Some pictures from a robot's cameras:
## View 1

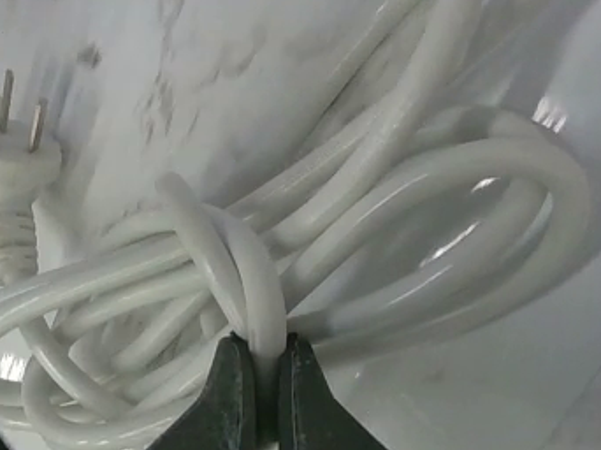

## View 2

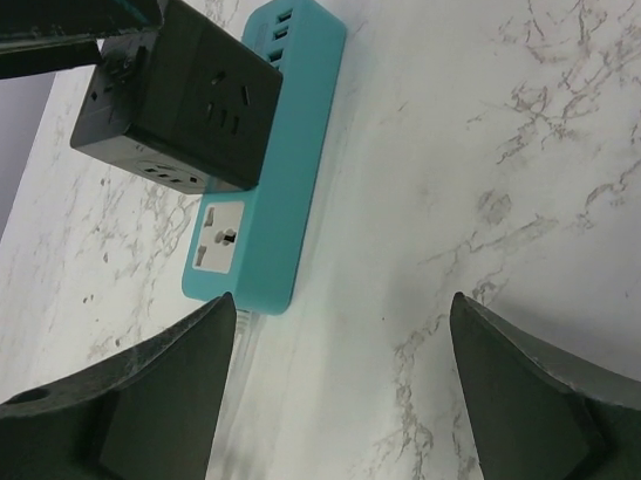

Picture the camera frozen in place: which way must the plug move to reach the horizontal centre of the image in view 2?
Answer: right
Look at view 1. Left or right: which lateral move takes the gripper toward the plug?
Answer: left
